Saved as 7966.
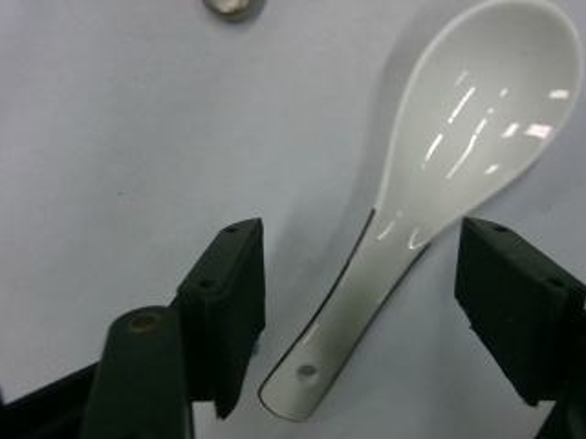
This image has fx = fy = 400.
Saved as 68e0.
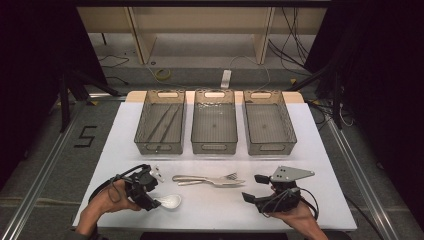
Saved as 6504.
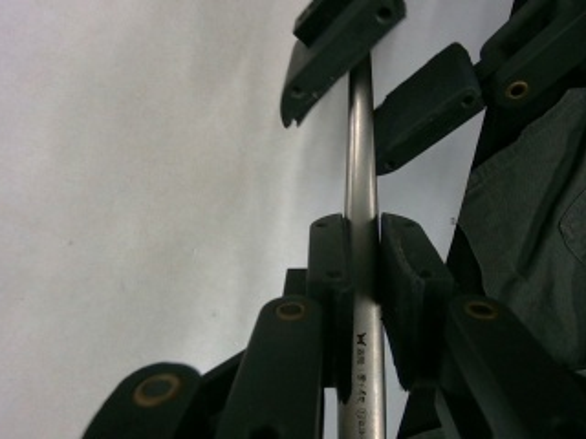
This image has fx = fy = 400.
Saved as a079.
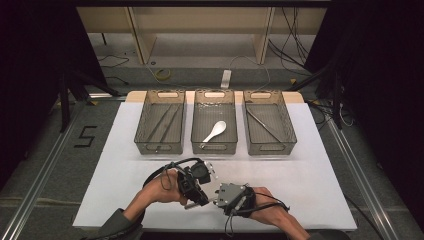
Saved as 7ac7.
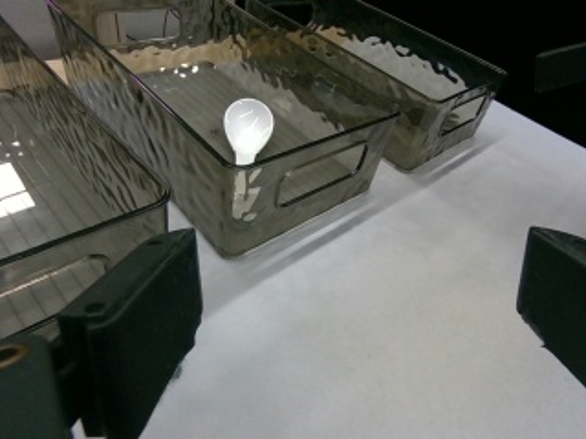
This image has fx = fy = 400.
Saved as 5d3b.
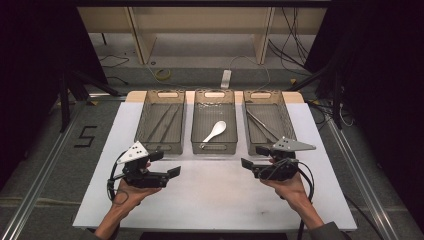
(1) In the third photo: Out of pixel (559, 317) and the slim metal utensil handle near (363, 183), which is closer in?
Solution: The slim metal utensil handle near (363, 183) is closest.
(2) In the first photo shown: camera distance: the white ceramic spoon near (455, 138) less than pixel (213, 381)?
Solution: no
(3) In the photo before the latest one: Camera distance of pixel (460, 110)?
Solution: I'd estimate 36.5 centimetres.
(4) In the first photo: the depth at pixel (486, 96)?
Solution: 10.5 centimetres.
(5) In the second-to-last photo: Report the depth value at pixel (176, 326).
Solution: The camera is 8.2 centimetres from pixel (176, 326).
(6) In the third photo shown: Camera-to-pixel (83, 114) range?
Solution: Estimated at 14.7 centimetres.
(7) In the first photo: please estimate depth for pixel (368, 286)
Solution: It's about 11.3 centimetres away.
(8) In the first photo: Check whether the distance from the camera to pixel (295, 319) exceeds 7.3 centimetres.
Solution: yes
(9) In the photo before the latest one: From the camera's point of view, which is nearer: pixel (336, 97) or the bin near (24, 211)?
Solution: Pretty sure it's the bin near (24, 211).
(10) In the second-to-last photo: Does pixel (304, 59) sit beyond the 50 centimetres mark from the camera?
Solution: no
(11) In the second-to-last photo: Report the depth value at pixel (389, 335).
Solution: It's 23.9 centimetres away.
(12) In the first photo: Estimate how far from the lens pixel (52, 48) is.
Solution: I'd estimate 12.5 centimetres.
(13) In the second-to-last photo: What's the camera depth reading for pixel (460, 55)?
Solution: Roughly 43.1 centimetres from the viewpoint.
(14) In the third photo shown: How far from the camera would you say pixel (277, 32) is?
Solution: Around 15.7 centimetres.
